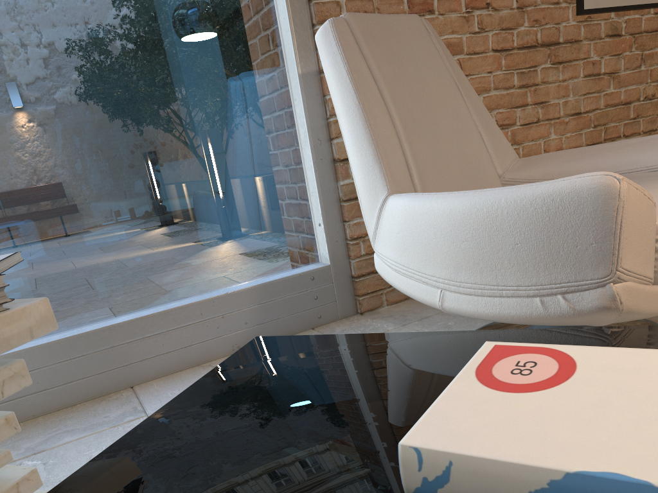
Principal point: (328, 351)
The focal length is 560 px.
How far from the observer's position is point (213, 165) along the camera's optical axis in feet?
6.32

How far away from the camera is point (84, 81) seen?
1.69 m

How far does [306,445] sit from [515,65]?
2238 mm

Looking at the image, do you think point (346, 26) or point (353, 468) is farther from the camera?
point (346, 26)

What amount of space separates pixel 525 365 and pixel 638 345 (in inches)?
9.2

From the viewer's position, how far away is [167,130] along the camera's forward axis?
6.01 feet

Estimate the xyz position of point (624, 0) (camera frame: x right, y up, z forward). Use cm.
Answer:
(129, 153, 245)

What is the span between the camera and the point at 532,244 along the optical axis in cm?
104

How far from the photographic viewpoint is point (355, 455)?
0.60 meters

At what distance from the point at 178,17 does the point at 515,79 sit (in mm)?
1356

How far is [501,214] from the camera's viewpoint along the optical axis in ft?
3.52

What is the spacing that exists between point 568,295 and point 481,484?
2.22 feet

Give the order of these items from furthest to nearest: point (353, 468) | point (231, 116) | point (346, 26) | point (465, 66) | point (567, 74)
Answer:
point (567, 74)
point (465, 66)
point (231, 116)
point (346, 26)
point (353, 468)

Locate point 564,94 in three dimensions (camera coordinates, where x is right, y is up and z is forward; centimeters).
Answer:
(103, 112, 245)

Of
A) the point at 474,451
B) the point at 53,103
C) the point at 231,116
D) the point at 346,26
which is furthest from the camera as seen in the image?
the point at 231,116

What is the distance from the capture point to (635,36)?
2567mm

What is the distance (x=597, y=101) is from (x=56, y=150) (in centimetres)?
228

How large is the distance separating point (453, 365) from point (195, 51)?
1560 millimetres

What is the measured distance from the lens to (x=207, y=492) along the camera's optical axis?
580mm

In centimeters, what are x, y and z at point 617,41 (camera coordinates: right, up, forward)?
(130, 139, 252)

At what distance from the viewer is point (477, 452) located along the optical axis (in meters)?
0.46

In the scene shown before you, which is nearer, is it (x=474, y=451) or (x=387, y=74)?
(x=474, y=451)

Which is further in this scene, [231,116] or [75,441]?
[231,116]
